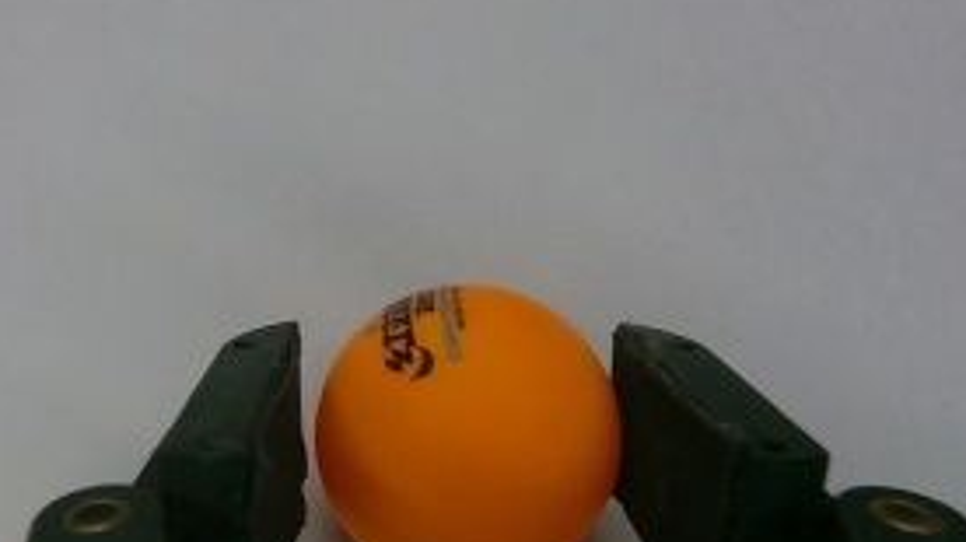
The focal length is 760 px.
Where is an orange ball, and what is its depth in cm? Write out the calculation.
Location: (467, 435)
Endpoints: (318, 464), (618, 414)
Apparent span = √((618 - 318)² + (464 - 414)²) = 304 px
Actual span ≈ 3.4 cm
Depth = focal length · actual span / apparent span = 760 · 3.4 / 304 = 8.5 cm
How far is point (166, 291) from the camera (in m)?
0.133
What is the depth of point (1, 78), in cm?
15.3
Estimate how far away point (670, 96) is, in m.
0.154
